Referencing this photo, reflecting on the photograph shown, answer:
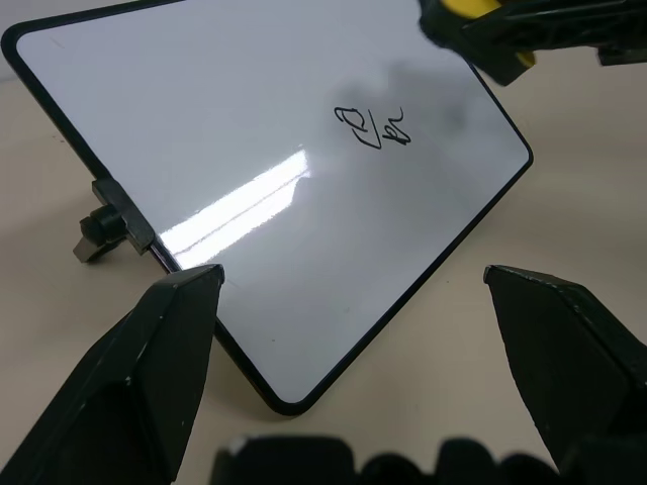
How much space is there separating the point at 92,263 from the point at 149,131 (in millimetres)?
97

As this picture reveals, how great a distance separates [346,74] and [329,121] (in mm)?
35

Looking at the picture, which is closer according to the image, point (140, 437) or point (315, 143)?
point (140, 437)

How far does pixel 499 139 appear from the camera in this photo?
28.6 cm

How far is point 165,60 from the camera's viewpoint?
17.7 centimetres

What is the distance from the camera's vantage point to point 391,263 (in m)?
0.21

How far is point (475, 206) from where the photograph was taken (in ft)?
0.84

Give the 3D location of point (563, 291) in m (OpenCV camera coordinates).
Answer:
(0.045, 0.009, 0.074)

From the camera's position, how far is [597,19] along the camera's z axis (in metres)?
0.16

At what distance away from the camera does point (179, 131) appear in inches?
6.78

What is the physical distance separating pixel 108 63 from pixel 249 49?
0.219 ft

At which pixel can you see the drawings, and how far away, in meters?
(373, 126), 0.227 meters

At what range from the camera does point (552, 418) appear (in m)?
0.07

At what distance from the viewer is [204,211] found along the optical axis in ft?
0.56

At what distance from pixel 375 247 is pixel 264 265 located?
63 mm

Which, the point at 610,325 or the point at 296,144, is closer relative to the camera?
the point at 610,325

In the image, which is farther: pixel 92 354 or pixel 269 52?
pixel 269 52

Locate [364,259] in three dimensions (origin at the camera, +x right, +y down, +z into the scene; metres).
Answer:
(0.021, 0.008, 0.204)
